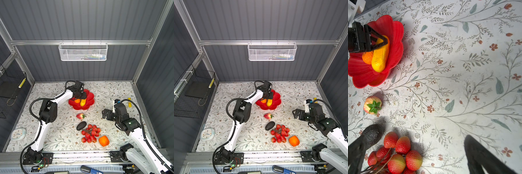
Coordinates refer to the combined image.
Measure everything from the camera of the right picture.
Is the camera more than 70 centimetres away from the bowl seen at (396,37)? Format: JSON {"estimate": false}
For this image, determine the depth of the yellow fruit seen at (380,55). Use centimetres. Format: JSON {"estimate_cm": 30.0}
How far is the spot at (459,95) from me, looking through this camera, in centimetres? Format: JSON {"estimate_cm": 25.9}
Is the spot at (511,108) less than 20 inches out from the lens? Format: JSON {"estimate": true}
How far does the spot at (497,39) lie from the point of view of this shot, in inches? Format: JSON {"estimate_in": 10.7}
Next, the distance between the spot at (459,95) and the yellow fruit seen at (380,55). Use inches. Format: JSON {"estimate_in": 10.8}
